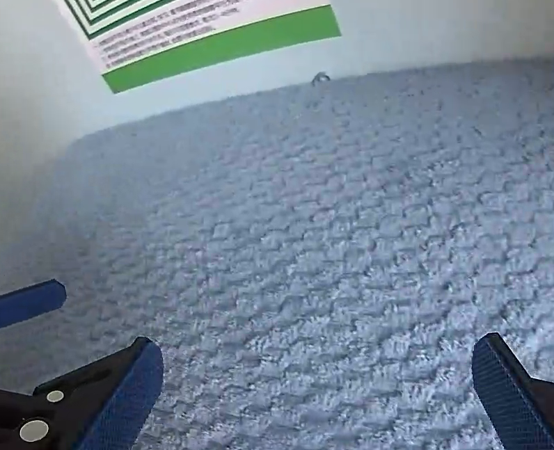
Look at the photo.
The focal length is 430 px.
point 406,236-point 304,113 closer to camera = Point 406,236
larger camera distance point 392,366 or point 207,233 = Point 207,233
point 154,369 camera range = 11 cm
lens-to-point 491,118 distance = 43 cm
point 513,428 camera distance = 8 cm
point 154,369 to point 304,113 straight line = 51 cm
